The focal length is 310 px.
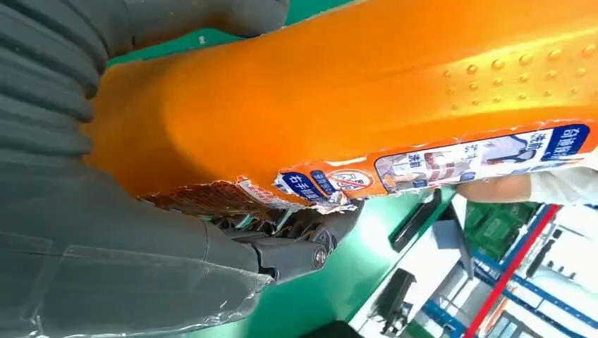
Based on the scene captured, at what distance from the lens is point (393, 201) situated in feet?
1.89

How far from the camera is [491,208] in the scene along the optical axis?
2311 millimetres

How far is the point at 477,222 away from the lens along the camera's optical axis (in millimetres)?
2340

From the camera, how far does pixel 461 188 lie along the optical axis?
2.410 feet

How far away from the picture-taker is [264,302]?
0.45 m

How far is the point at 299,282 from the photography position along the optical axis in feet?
1.59

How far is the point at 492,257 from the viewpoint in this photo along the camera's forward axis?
2217 mm

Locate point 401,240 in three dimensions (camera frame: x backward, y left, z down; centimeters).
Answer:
(-66.3, -22.5, 15.2)

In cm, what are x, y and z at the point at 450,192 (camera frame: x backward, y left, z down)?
(-73.8, -36.9, 5.3)

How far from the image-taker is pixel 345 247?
533 millimetres

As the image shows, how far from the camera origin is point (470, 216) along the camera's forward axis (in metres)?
2.38
